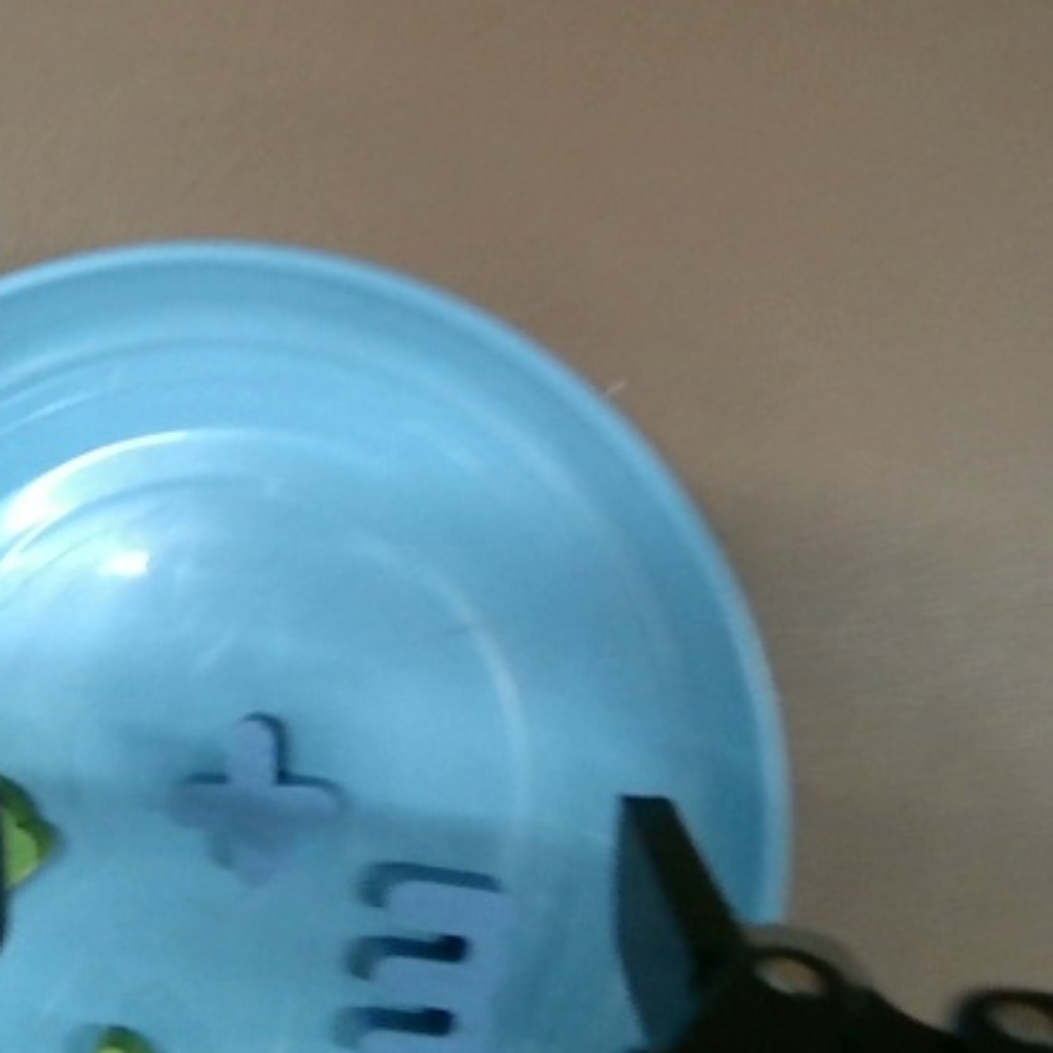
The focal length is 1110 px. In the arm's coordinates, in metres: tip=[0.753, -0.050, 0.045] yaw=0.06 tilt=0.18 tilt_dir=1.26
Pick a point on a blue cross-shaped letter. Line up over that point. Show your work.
Blue cross-shaped letter: at (250, 811)
Spot straight below the gripper: (309, 796)
Gap right in the image ≈ -0.011 m
Gap up in the image ≈ -0.002 m
Image right, in the arm's axes = (cos(yaw), sin(yaw)) = (cos(0.06), sin(0.06)) = (0.998, 0.060)
Image up, in the arm's axes = (-sin(yaw), cos(yaw)) = (-0.060, 0.998)
Move = gap right × image right + gap up × image up = -0.011 × (0.998, 0.060) + (-0.002) × (-0.060, 0.998) = (-0.011, -0.003) m
New position = tip + move = (0.753, -0.050) + (-0.011, -0.003) = (0.742, -0.053) m
Distance to move = √((-0.011)² + (-0.003)²) = 0.011 m
Lined up before the move (within 0.02 m)? 0.011 < 0.02, so yes
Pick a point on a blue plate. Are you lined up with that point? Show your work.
Blue plate: at (135, 502)
Spot straight below the gripper: (309, 796)
Gap right in the image ≈ -0.032 m
Gap up in the image ≈ 0.055 m
Image right, in the arm's axes = (cos(yaw), sin(yaw)) = (cos(0.06), sin(0.06)) = (0.998, 0.060)
Image up, in the arm's axes = (-sin(yaw), cos(yaw)) = (-0.060, 0.998)
Move = gap right × image right + gap up × image up = -0.032 × (0.998, 0.060) + 0.055 × (-0.060, 0.998) = (-0.035, 0.053) m
New position = tip + move = (0.753, -0.050) + (-0.035, 0.053) = (0.718, 0.003) m
Distance to move = √((-0.035)² + 0.053²) = 0.064 m
Lined up (within 0.02 m)? 0.064 ≥ 0.02, so no
